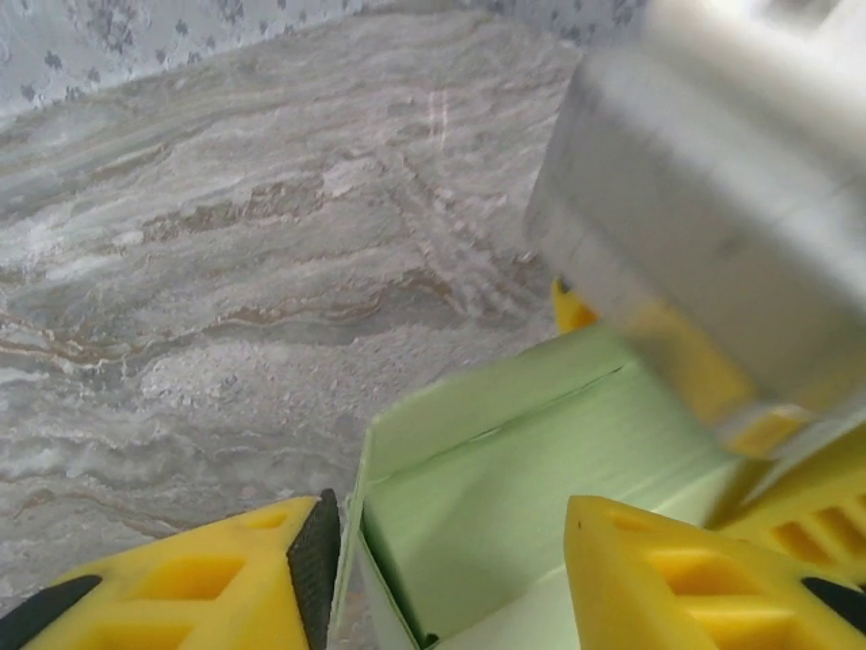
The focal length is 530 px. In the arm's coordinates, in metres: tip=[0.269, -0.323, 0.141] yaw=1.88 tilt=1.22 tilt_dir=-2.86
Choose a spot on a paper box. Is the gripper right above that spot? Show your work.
Paper box: at (474, 466)
Where the gripper would land: (440, 566)
Offset right in the picture ≈ 0.008 m
Offset up in the picture ≈ 0.022 m
Picture right, in the arm's axes = (cos(yaw), sin(yaw)) = (cos(1.88), sin(1.88)) = (-0.304, 0.953)
Picture up, in the arm's axes = (-sin(yaw), cos(yaw)) = (-0.953, -0.304)
Move = offset right × picture right + offset up × picture up = 0.008 × (-0.304, 0.953) + 0.022 × (-0.953, -0.304) = (-0.023, 0.001) m
Target = tip + move = (0.269, -0.323) + (-0.023, 0.001) = (0.246, -0.322) m
Distance to move = √((-0.023)² + 0.001²) = 0.023 m
Lined up (within 0.02 m)? 0.023 ≥ 0.02, so no
